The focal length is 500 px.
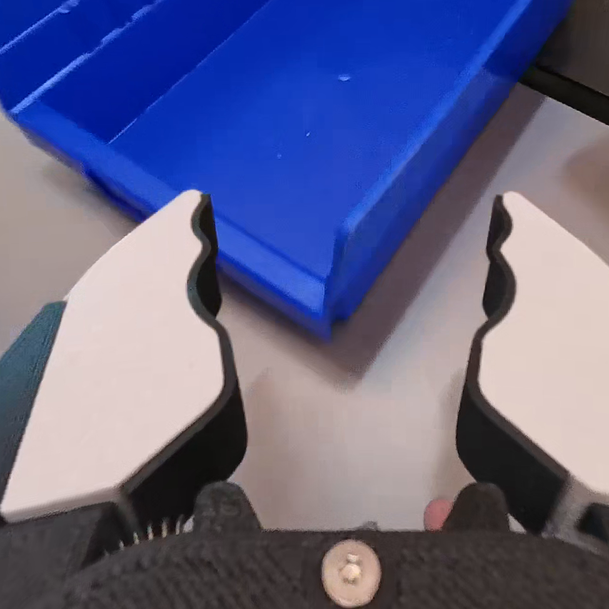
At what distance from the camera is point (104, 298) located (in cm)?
9.4

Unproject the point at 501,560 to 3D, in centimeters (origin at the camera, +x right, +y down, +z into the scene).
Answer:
(2.0, 2.5, 5.4)

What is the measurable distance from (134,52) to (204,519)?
291 millimetres

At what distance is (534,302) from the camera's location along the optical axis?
8.7 cm

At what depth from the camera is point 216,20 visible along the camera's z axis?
12.14 inches

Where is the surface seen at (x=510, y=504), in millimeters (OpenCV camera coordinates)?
(29, 27, 74)

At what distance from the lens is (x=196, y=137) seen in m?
0.296

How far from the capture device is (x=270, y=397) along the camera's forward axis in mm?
236

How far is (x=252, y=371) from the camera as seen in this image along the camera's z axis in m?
0.241

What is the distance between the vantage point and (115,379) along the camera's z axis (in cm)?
8.0

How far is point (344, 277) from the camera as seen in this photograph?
173 millimetres

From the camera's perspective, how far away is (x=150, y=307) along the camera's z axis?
0.091 m

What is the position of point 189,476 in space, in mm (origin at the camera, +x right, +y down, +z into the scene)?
(-15, 22, 75)
